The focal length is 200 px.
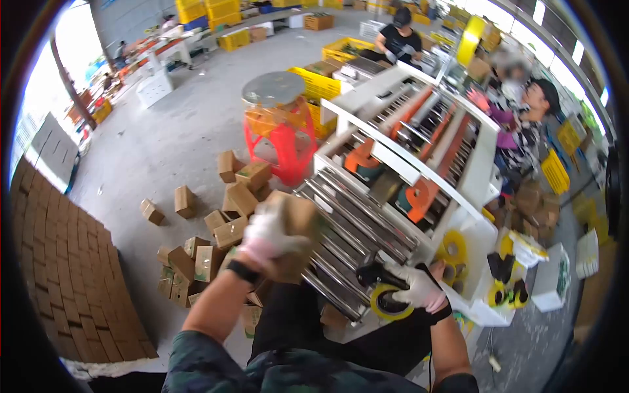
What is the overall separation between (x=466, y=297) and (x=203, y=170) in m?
1.874

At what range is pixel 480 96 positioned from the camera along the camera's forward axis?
0.786 meters

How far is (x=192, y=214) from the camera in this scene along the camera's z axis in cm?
118.5

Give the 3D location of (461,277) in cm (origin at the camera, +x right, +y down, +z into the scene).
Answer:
(83.5, 50.6, 85.8)

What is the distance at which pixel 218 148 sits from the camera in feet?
4.863

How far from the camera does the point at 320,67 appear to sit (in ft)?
5.911

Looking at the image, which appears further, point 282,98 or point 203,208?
point 203,208

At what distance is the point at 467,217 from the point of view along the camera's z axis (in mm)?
472

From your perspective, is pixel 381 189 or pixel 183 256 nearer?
pixel 381 189

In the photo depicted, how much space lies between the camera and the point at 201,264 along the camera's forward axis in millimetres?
824

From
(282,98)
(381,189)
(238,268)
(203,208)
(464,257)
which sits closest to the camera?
(238,268)

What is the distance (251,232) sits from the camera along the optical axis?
372 mm

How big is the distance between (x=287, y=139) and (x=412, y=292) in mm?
923

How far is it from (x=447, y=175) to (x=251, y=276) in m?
0.745

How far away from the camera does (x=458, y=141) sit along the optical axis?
2.245 feet

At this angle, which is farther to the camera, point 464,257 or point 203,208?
point 203,208

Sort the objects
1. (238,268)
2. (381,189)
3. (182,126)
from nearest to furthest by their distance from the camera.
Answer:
1. (238,268)
2. (381,189)
3. (182,126)

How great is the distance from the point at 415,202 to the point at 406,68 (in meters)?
0.608

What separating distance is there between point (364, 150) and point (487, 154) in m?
0.438

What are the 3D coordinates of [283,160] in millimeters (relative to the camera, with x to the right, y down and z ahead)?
(-188, -168, 1121)

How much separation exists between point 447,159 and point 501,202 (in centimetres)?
136.2

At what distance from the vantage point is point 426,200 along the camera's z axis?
1.760 feet

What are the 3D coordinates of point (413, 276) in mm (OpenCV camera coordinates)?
(196, 176, 348)
